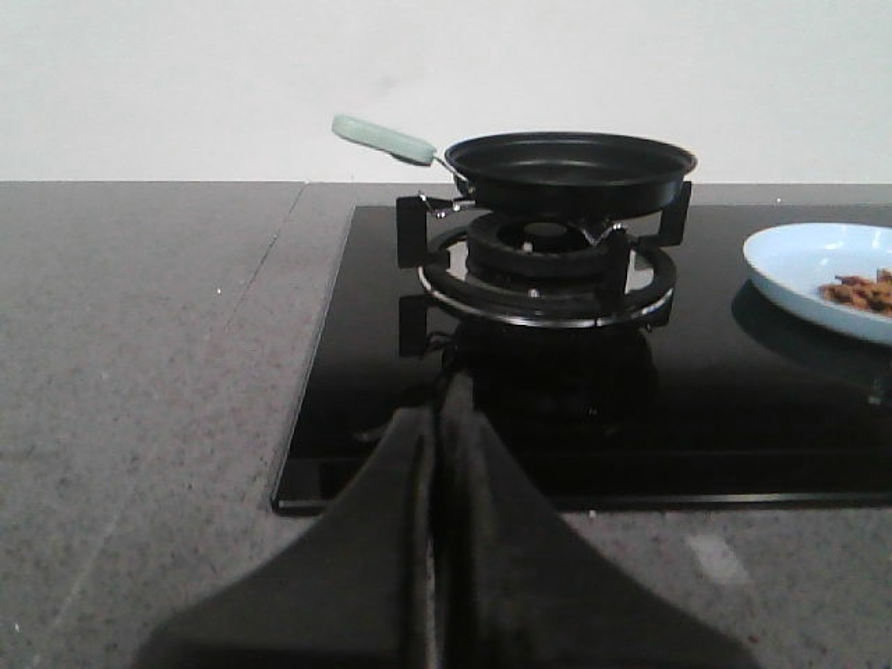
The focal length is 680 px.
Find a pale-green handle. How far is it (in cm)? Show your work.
Location: (413, 149)
Edge pixels: (333, 123), (434, 156)
Size in the image = √((434 - 333)² + (156 - 123)²) = 106 px
Physical size ≈ 6.3 cm
Distance = focal length · physical size / size in the image = 680 · 6.3 / 106 = 40.4 cm
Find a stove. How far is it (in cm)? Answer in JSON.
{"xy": [615, 424], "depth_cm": 32.6}
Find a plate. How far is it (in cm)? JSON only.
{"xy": [797, 257], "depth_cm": 50.4}
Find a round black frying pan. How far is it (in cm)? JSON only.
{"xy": [646, 166], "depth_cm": 49.3}
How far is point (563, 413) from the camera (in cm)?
33.4
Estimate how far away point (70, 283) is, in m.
0.48
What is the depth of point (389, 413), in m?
0.33
